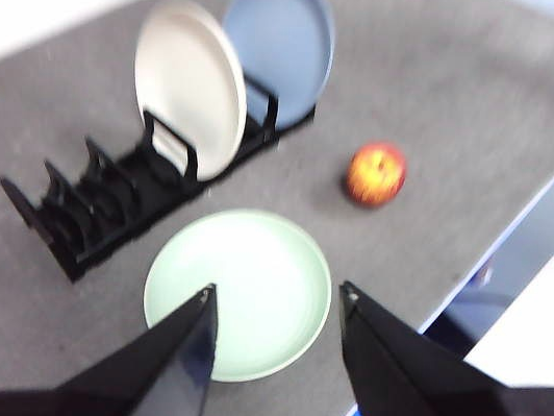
- sensor-to-spot at pixel (366, 76) distance: 30.9 in
- line length the spot at pixel (430, 356) to the spot at pixel (119, 251): 20.7 in
- depth at the spot at pixel (119, 251): 22.3 in
